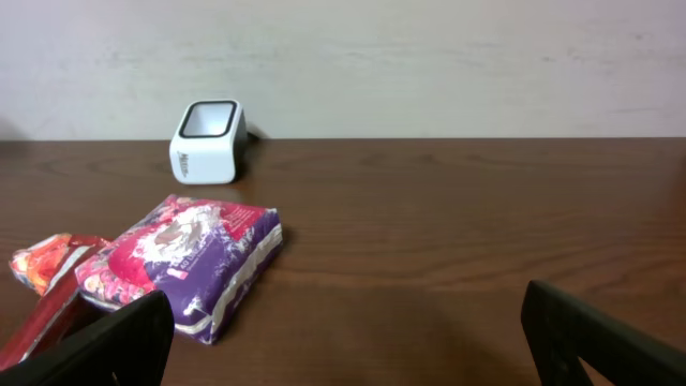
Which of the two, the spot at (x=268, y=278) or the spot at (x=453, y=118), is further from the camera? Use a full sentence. For the spot at (x=268, y=278) versus the spot at (x=453, y=118), the deeper object is the spot at (x=453, y=118).
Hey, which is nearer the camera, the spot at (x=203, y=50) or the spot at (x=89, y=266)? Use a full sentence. Out of the spot at (x=203, y=50) and the spot at (x=89, y=266), closest to the camera is the spot at (x=89, y=266).
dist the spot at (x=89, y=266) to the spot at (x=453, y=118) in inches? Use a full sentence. Measured point to point, the spot at (x=89, y=266) and the spot at (x=453, y=118) are 20.8 inches apart.
